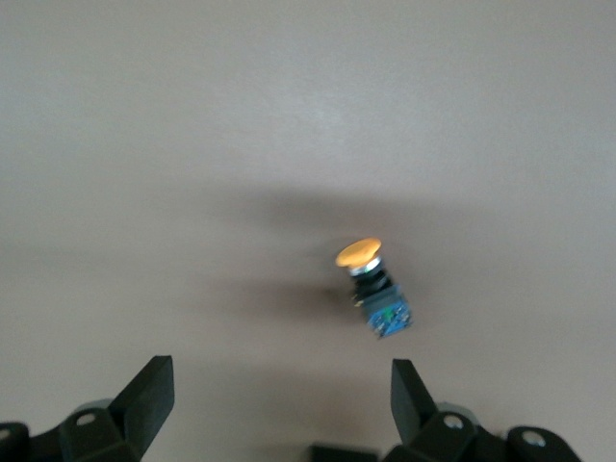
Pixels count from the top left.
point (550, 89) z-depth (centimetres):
29.9
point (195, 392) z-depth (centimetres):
36.9
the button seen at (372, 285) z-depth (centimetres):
31.0
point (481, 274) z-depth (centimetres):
33.2
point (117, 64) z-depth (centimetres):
31.3
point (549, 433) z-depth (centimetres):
9.7
